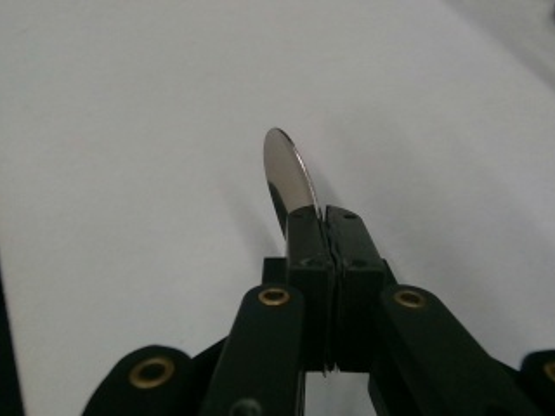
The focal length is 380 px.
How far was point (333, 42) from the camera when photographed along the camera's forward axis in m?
0.185

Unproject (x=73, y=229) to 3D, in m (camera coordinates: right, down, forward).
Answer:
(-0.080, 0.008, 0.148)

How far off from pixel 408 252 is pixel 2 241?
155mm

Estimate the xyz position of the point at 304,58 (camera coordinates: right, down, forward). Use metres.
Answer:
(0.013, -0.072, 0.182)

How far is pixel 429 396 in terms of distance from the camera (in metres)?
0.050

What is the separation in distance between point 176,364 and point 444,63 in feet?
0.574

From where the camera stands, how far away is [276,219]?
14.3 cm

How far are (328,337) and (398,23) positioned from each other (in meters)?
0.170

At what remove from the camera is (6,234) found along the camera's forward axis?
14.9 cm

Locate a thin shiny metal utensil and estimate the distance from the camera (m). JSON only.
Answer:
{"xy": [288, 179], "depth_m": 0.122}

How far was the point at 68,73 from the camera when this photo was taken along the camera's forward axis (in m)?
0.190

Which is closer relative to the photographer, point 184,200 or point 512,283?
point 512,283

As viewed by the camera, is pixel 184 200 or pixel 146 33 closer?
pixel 184 200

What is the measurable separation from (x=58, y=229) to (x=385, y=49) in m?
0.165

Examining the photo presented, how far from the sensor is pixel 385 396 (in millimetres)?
67

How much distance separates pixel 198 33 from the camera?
19.6cm

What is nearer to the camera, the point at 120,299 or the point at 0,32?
the point at 120,299

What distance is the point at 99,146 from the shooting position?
166 millimetres
